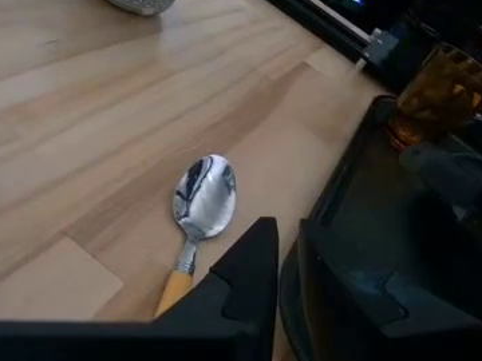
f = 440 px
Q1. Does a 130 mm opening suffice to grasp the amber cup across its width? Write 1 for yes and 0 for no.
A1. 1

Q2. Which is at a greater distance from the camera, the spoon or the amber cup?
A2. amber cup

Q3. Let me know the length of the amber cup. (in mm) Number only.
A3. 123

